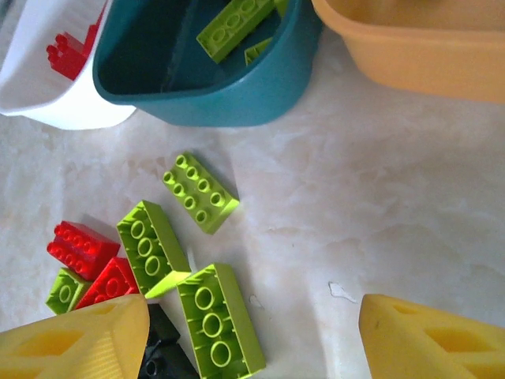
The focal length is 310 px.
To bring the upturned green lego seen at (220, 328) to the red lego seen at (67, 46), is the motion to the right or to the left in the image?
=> left
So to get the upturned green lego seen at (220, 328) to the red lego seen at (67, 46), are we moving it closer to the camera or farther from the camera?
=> farther
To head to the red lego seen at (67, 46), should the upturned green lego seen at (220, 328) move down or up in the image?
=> up
